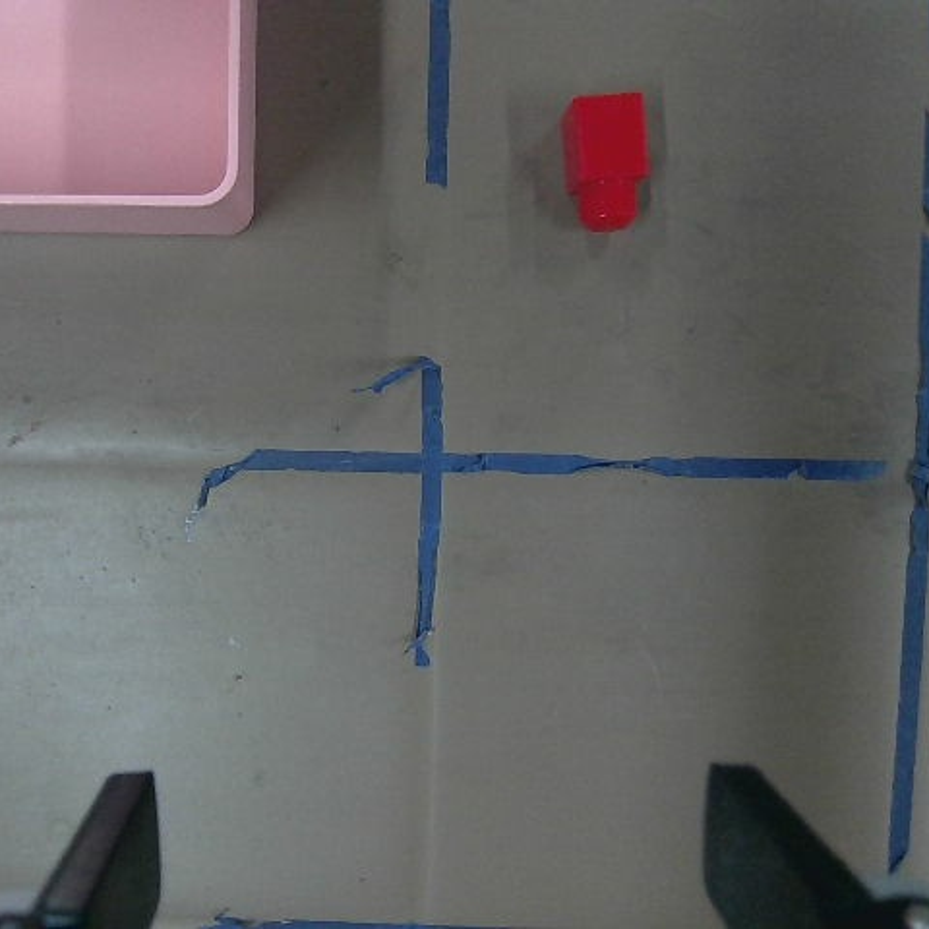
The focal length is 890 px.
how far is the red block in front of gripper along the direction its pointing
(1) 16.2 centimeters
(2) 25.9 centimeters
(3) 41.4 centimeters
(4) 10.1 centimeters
2
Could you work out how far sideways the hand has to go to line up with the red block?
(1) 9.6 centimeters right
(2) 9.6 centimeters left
1
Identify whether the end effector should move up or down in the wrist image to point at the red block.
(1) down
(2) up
2
